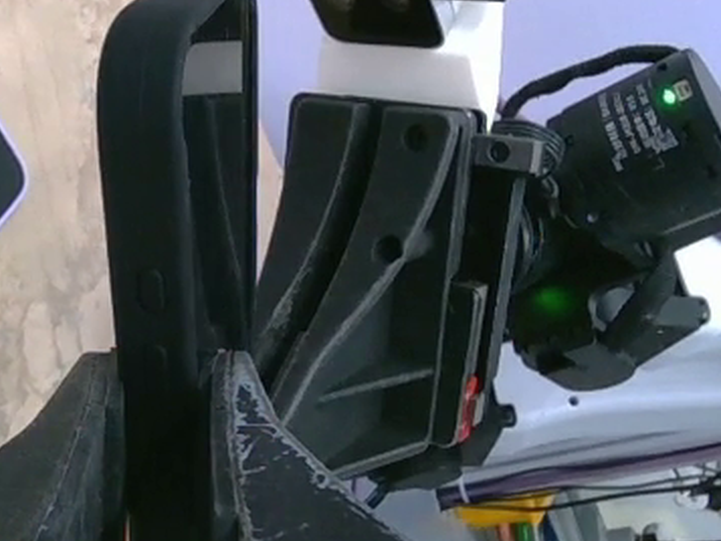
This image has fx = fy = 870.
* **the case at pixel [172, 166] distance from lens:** 107 mm
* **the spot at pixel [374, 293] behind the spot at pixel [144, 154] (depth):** 133 mm
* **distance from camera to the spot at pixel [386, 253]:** 244 mm
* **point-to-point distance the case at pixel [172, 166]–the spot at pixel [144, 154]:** 4 mm
